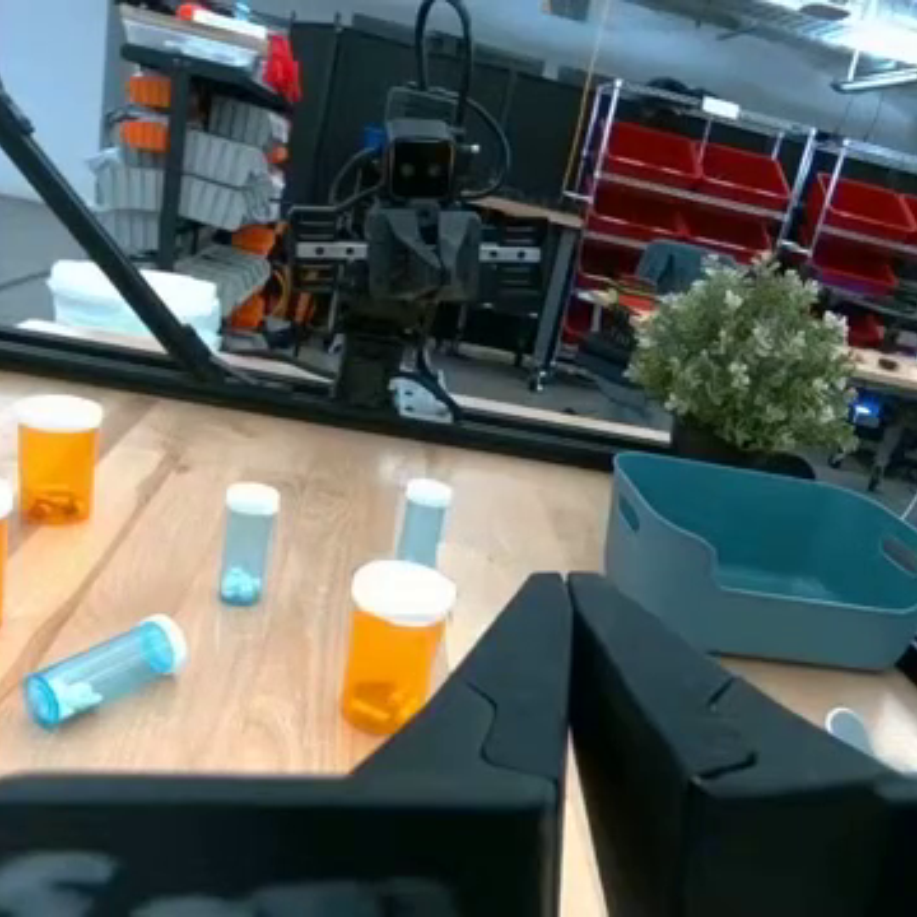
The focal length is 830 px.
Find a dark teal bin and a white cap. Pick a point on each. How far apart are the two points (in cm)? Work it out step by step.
Dark teal bin: at (778, 569), depth ≈ 61.0 cm
White cap: at (401, 589), depth ≈ 35.5 cm
Offset in the image plane ≈ 25.6 cm
Depth offset = 61.0 − 35.5 = 25.5 cm
Straight-line distance = √(offset in the image plane² + depth offset²) = √(25.6² + 25.5²) = 36.1 cm
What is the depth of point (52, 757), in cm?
31.1
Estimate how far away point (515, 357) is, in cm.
417.7
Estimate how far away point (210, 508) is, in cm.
53.9
